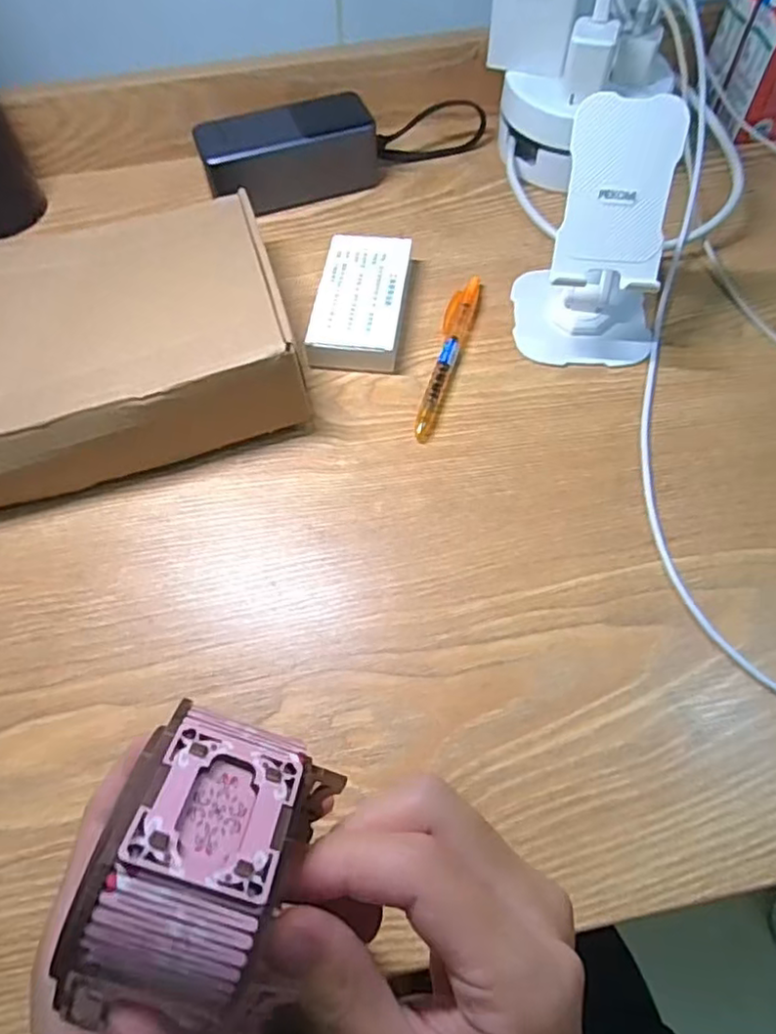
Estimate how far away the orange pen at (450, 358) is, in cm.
40.6
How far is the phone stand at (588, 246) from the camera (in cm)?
37.1
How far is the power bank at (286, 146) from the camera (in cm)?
48.2
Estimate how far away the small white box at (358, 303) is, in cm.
42.4
